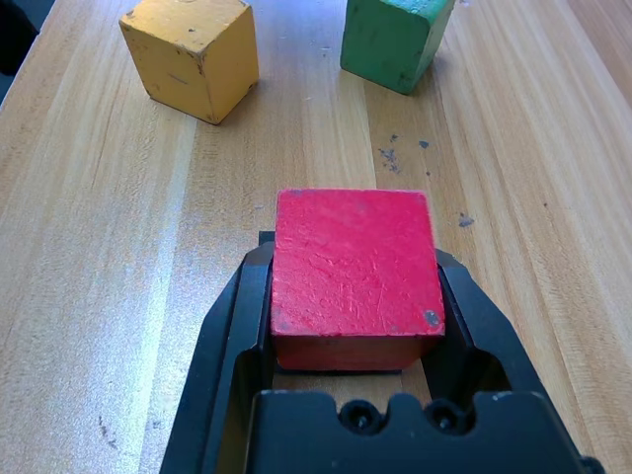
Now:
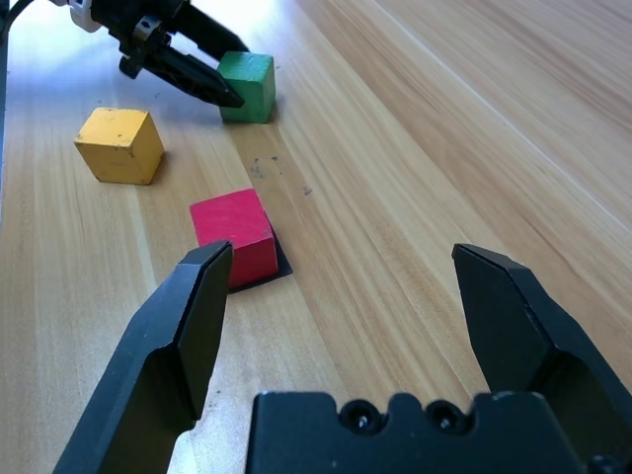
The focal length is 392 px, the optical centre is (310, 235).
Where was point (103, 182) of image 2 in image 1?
[154, 100]
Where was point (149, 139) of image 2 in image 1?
[238, 53]
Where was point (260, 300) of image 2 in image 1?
hidden
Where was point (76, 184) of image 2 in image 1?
[118, 91]
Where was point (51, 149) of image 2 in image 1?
[108, 31]
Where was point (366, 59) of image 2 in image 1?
[614, 23]
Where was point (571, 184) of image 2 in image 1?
out of view
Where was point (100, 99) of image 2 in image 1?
out of view
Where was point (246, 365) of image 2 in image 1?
out of view
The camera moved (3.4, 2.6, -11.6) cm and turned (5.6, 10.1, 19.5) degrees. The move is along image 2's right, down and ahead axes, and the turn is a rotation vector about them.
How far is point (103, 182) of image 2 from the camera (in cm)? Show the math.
In image 1: (154, 100)
Lens distortion: small
Corrected for the turn = (154, 100) rotated by (-5.6, -10.1, -19.5) degrees = (39, 206)
Parallax in x = 39 - 103 = -64 px
Pixels from centre = 39 - 310 = -271 px
Depth = (focal length · move right - pixels from centre · move ahead) / parallax = (392 · 3.4 - (-271) · (-11.6)) / (-64) = (1332.8 - 3143.6) / (-64) = -1810.8 / (-64) = 28.3 cm
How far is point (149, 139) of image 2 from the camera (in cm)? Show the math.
In image 1: (238, 53)
Lens distortion: small
Corrected for the turn = (238, 53) rotated by (-5.6, -10.1, -19.5) degrees = (116, 134)
Parallax in x = 116 - 149 = -33 px
Pixels from centre = 116 - 310 = -194 px
Depth = (focal length · move right - pixels from centre · move ahead) / parallax = (392 · 3.4 - (-194) · (-11.6)) / (-33) = (1332.8 - 2250.4) / (-33) = -917.6 / (-33) = 27.8 cm
